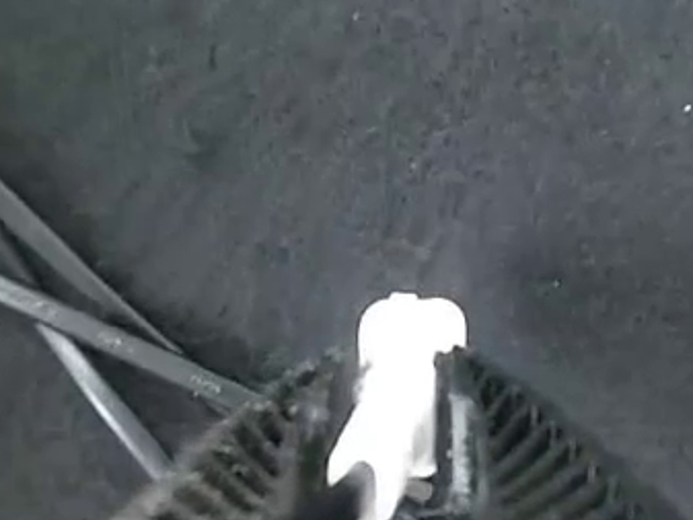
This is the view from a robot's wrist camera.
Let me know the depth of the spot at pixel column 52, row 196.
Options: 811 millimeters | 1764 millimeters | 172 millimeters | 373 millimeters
172 millimeters

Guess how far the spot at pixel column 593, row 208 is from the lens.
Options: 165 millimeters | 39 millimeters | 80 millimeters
165 millimeters

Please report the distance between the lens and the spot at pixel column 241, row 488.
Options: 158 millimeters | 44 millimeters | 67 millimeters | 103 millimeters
103 millimeters

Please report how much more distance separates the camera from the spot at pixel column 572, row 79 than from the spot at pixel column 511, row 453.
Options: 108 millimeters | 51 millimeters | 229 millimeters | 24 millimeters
51 millimeters

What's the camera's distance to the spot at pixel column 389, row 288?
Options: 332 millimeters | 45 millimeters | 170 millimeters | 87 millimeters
170 millimeters

